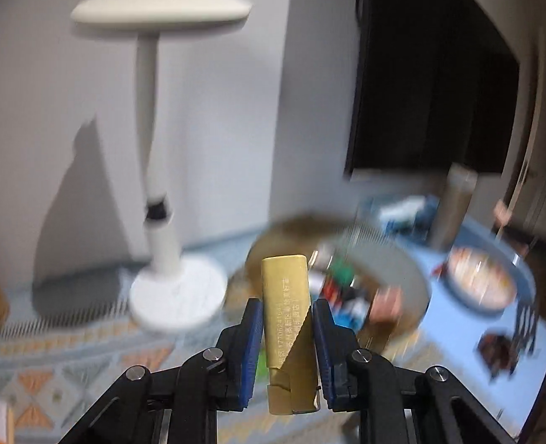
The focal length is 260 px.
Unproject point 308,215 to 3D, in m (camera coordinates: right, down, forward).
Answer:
(0.077, -0.015, 0.557)

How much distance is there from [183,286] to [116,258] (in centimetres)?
15.8

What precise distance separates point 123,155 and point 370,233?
434 millimetres

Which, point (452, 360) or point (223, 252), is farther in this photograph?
point (223, 252)

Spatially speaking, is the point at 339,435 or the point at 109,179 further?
the point at 109,179

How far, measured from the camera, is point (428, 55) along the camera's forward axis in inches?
13.81

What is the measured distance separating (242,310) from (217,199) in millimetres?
198

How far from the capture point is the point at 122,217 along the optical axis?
0.381m

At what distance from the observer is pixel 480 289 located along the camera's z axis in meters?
0.388

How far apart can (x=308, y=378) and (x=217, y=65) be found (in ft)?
1.321

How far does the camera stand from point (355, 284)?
374mm

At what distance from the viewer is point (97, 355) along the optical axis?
25.6 cm

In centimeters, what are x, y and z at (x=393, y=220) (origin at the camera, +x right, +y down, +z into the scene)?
(27.6, -0.6, 54.7)

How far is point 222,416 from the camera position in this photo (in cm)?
21.7

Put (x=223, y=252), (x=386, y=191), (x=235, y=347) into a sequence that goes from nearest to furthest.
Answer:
(x=235, y=347)
(x=223, y=252)
(x=386, y=191)

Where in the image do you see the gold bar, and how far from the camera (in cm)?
(288, 319), 10.6 cm

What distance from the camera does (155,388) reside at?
6.0 centimetres

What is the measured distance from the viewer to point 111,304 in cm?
34.0
